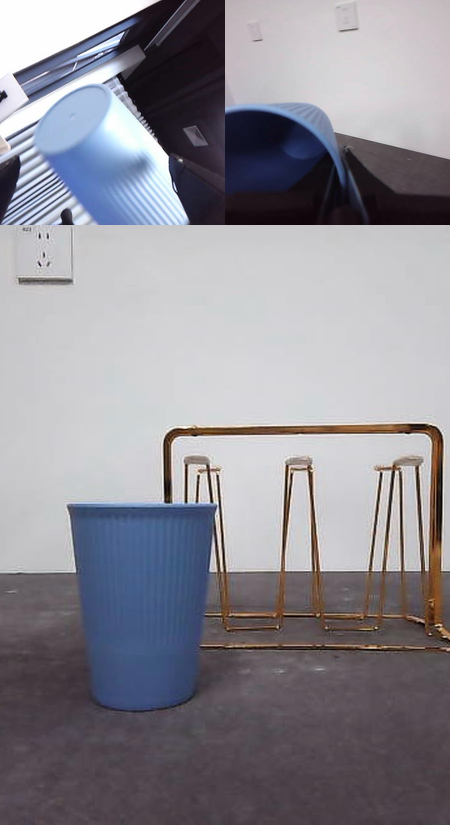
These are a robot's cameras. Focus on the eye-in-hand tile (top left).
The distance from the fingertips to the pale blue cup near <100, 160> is 0.004 m.
